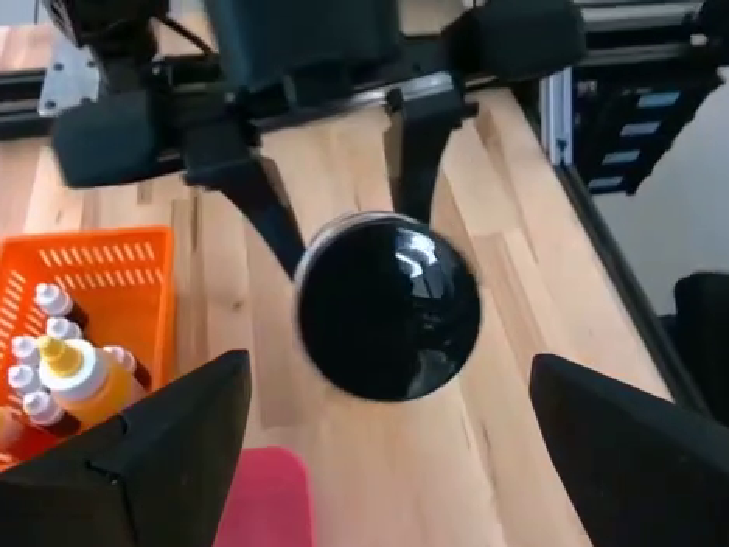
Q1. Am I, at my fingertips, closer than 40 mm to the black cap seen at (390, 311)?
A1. yes

